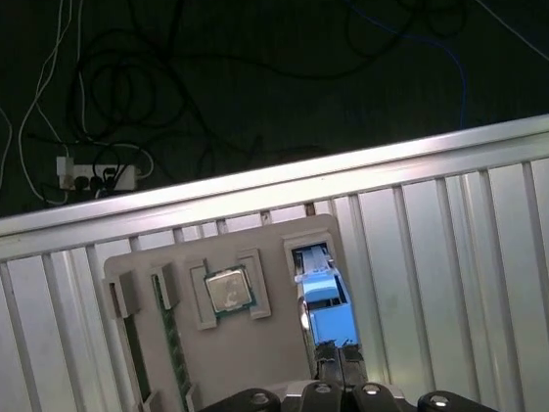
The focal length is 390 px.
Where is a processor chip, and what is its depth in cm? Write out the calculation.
Location: (228, 285)
Opposite edges: (223, 270), (235, 310)
Size in pixels = √((235 - 223)² + (310 - 270)²) = 42 px
Physical size ≈ 3.6 cm
Distance = focal length · physical size / size in pixels = 390 · 3.6 / 42 = 33.4 cm
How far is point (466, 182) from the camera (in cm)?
34.5
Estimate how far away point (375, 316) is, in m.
0.349
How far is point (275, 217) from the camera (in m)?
0.343
